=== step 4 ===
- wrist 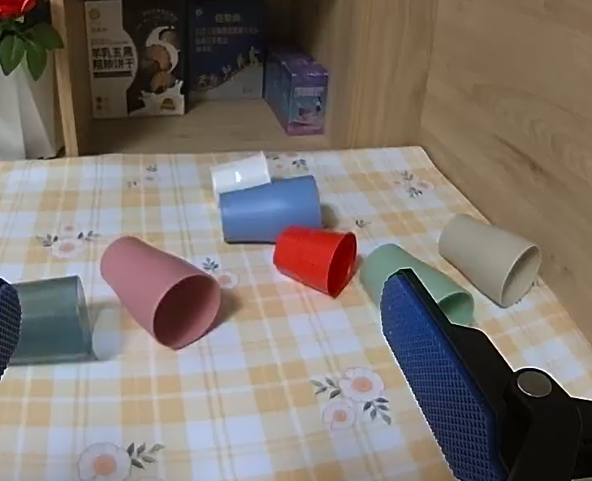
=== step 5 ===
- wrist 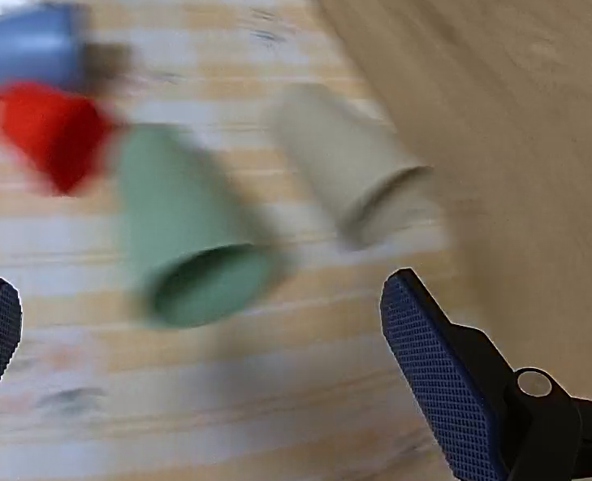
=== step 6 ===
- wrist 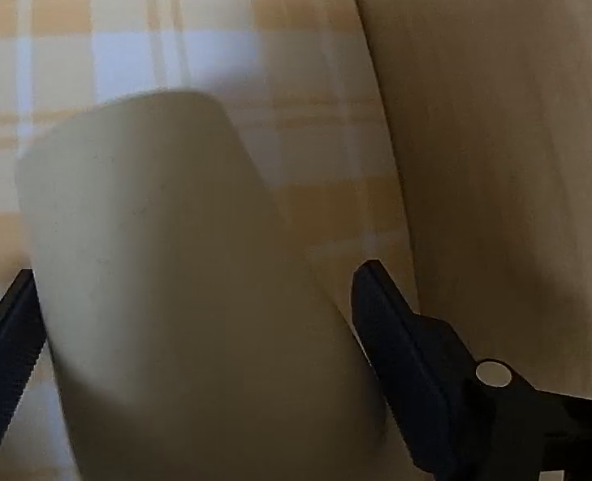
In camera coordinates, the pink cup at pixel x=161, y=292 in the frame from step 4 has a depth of 38.1 cm.
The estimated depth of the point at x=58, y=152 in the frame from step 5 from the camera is 26.6 cm.
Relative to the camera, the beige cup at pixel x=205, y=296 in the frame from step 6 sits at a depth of 8.7 cm.
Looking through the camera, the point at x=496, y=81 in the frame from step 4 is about 58.9 cm away.
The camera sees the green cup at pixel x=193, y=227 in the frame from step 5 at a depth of 22.7 cm.
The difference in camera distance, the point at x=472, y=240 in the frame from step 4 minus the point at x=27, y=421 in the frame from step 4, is 18.2 cm.
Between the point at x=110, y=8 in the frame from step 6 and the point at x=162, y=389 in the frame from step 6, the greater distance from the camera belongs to the point at x=110, y=8 in the frame from step 6.
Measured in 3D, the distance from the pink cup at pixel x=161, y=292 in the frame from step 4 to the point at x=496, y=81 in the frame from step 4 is 48.2 cm.
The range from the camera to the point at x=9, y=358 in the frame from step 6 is 8.7 cm.
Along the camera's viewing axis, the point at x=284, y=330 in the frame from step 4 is 45.6 cm out.
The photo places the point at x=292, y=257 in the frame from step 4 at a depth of 48.8 cm.
